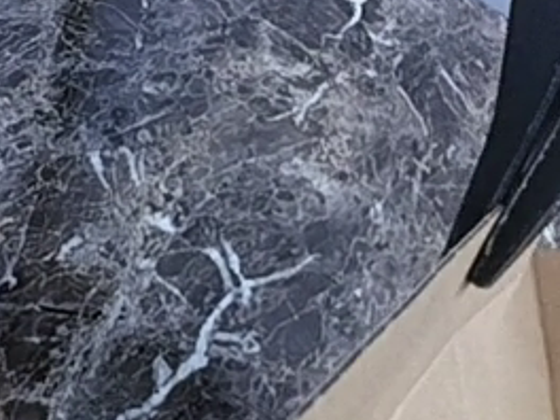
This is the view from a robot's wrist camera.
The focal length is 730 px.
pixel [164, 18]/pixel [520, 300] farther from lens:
Pixel [164, 18].
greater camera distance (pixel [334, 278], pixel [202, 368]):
Pixel [334, 278].
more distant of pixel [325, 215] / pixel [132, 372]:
Pixel [325, 215].
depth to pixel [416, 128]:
450 mm.
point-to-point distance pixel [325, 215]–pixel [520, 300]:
154 mm.
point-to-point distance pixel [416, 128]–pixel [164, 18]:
169 mm.
